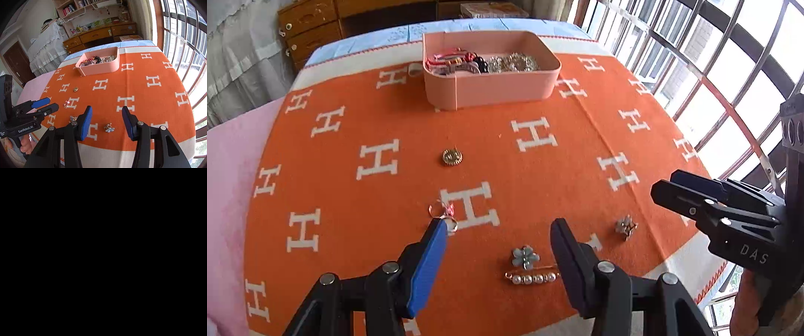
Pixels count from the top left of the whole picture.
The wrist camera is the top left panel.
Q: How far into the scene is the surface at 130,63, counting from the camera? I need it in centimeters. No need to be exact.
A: 36 centimeters
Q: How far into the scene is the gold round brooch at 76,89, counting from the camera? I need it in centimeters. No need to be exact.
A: 35 centimeters
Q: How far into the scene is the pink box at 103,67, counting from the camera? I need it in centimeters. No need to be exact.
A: 34 centimeters
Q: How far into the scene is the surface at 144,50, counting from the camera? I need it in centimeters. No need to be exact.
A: 41 centimeters
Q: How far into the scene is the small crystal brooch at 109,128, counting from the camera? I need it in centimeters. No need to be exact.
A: 20 centimeters
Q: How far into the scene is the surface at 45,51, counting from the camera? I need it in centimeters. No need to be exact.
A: 134 centimeters
